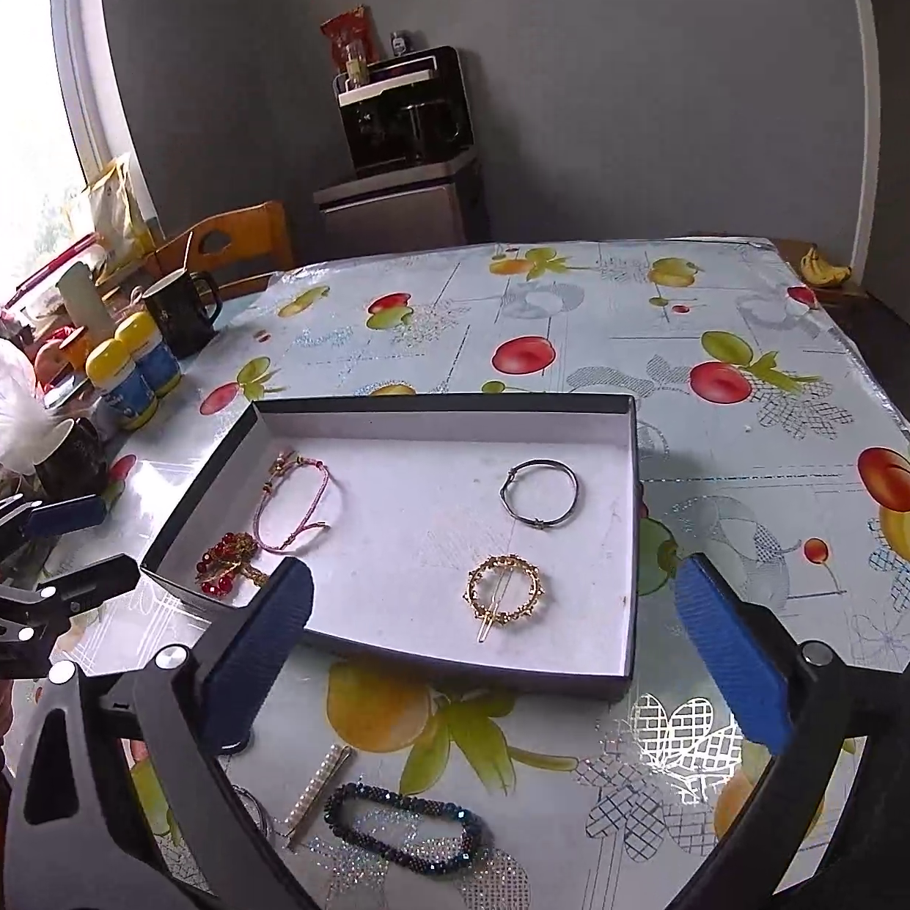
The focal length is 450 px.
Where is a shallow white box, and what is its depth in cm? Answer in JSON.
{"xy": [411, 507], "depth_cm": 27.5}
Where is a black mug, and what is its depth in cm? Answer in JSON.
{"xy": [174, 306], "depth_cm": 49.7}
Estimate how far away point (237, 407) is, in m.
0.409
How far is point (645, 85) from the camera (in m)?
0.934
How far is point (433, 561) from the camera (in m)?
0.244
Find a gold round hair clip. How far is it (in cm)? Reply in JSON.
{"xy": [488, 614], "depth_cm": 21.1}
